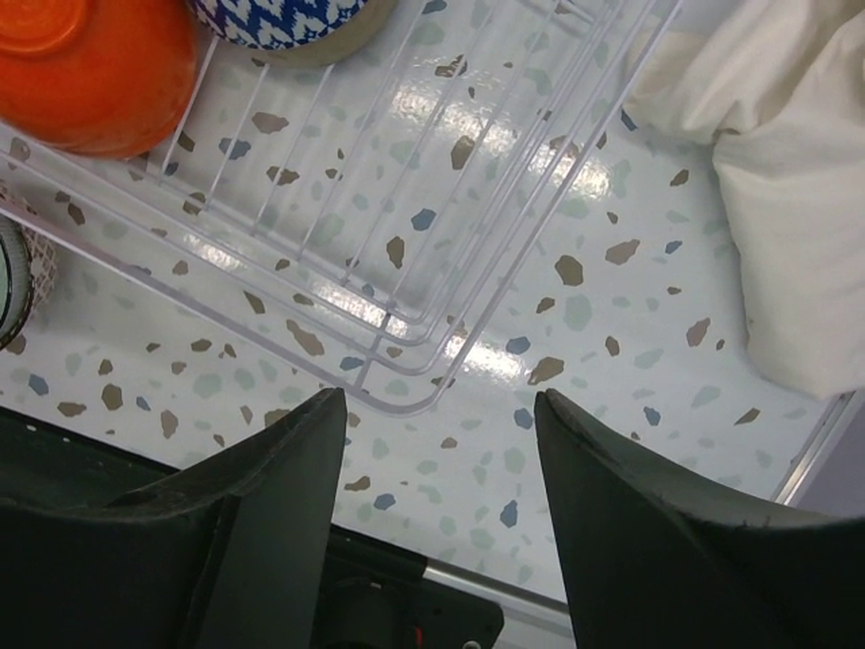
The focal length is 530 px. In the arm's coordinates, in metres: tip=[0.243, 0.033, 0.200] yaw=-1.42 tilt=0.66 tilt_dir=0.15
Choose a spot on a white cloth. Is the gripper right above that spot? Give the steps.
White cloth: at (771, 91)
Spot straight below the gripper: (441, 295)
Offset right in the image ≈ 0.160 m
Offset up in the image ≈ 0.107 m
Image right, in the arm's axes = (cos(yaw), sin(yaw)) = (cos(-1.42), sin(-1.42)) = (0.150, -0.989)
Image up, in the arm's axes = (-sin(yaw), cos(yaw)) = (0.989, 0.150)
Move = offset right × image right + offset up × image up = 0.160 × (0.150, -0.989) + 0.107 × (0.989, 0.150) = (0.130, -0.142) m
New position = tip + move = (0.243, 0.033) + (0.130, -0.142) = (0.373, -0.109) m
Length of the move = √(0.130² + (-0.142)²) = 0.193 m
Lined up (within 0.02 m)? 0.193 ≥ 0.02, so no
